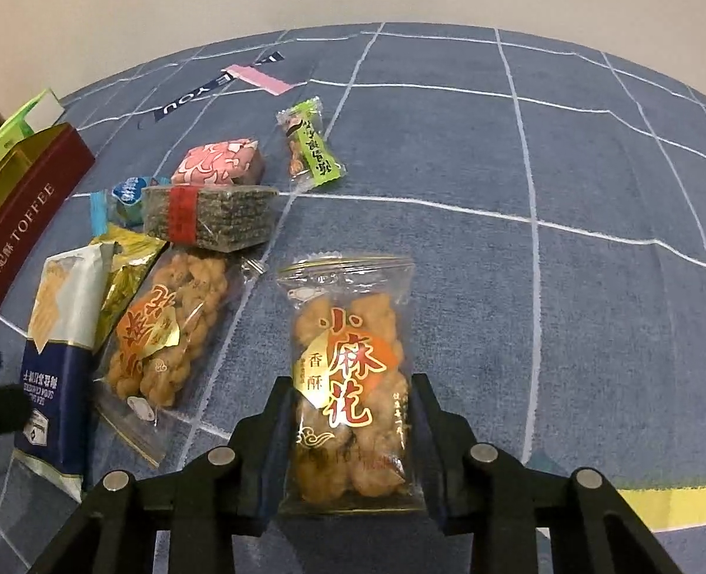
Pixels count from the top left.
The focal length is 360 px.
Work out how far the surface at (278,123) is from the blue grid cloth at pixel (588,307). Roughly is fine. 220mm.
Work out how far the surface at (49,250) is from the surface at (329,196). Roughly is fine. 231mm.
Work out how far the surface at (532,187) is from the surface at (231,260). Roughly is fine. 156mm.
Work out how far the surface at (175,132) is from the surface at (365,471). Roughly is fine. 289mm.
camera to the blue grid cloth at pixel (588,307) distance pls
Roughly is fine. 132mm.
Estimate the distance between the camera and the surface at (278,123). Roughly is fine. 232mm.
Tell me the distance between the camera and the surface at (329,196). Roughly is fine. 185mm.
